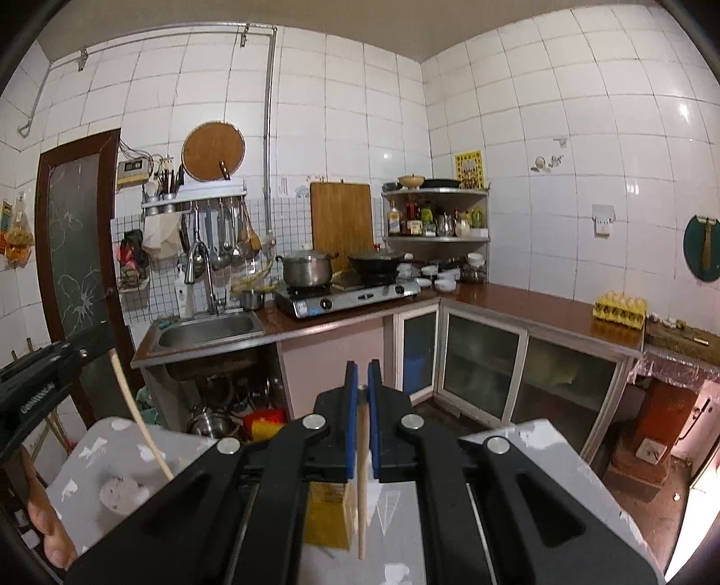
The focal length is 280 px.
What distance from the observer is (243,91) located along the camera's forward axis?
1.220 m

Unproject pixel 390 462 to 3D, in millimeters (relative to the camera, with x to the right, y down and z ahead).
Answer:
(8, 46, 66)

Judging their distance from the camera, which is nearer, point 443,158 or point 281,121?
point 281,121

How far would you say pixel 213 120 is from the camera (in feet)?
3.871

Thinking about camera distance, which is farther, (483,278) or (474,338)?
(483,278)

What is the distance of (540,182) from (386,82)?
4.543ft

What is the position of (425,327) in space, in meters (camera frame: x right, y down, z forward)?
(0.356, 0.175, 1.488)

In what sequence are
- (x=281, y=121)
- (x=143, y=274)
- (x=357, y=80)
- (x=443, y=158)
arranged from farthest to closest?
1. (x=443, y=158)
2. (x=357, y=80)
3. (x=281, y=121)
4. (x=143, y=274)

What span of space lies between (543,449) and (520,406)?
919 mm

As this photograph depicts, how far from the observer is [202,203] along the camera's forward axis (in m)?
1.220

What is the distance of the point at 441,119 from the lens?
185.1cm

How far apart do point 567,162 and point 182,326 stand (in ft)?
7.444

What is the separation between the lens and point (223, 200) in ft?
4.217

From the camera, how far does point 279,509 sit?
0.143 ft

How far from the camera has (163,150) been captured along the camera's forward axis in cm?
107.0

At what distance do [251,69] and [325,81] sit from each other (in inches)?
20.25

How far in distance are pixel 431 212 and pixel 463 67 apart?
1.282 m

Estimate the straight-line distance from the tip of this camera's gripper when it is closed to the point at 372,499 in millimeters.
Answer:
348

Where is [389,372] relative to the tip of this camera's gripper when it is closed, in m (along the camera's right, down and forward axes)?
(0.154, 0.375, 1.316)

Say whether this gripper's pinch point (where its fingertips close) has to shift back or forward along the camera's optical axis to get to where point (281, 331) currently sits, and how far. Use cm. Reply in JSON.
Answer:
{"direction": "forward", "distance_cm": 94.1}

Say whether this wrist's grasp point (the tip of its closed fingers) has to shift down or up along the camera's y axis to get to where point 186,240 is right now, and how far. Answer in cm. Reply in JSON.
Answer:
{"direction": "up", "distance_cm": 32.0}

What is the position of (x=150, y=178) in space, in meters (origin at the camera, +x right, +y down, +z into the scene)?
(-1.117, -0.618, 1.056)

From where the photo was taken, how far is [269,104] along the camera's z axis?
4.303 feet

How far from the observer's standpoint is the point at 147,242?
1008mm

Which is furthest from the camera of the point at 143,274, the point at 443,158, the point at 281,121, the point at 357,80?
the point at 443,158

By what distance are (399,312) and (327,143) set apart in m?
1.151
